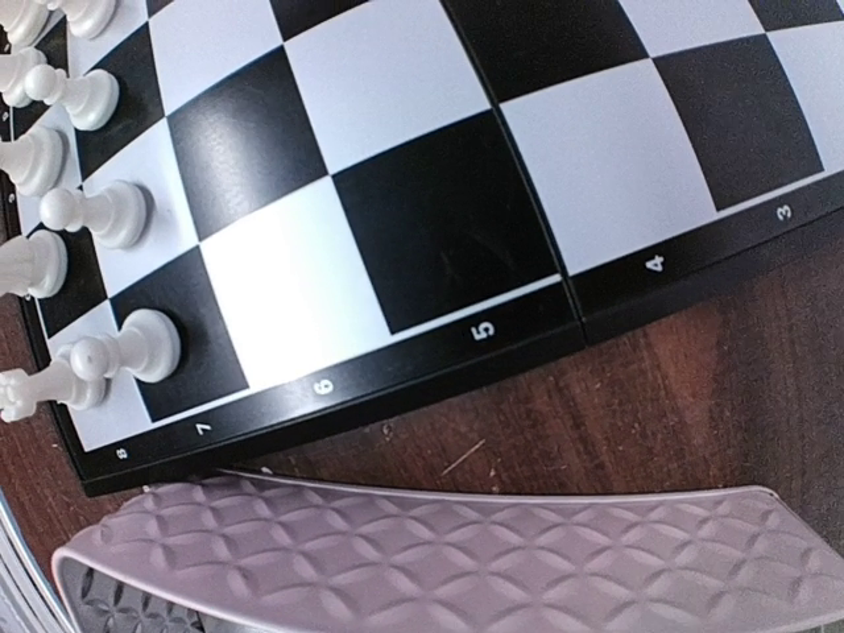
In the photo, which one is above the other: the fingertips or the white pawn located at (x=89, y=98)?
the white pawn located at (x=89, y=98)
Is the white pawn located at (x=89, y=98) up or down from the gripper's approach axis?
up
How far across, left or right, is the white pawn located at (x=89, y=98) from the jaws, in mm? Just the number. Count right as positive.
-82
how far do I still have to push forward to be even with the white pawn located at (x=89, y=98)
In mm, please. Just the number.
28
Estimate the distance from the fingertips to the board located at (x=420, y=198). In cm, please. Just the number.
7.6
